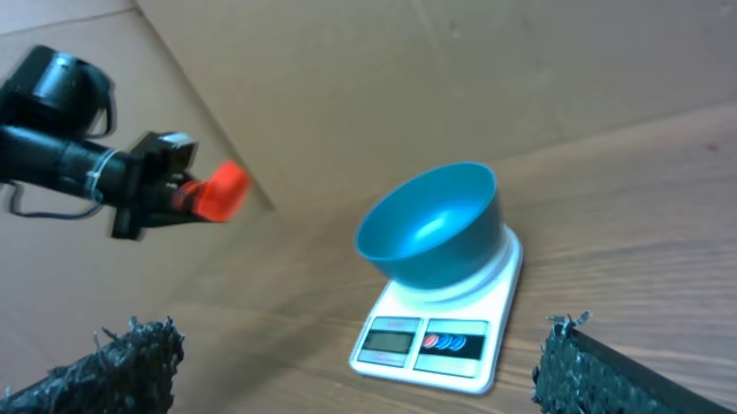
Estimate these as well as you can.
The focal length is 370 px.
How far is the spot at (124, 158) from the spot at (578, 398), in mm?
382 mm
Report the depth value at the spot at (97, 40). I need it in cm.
87.0 cm
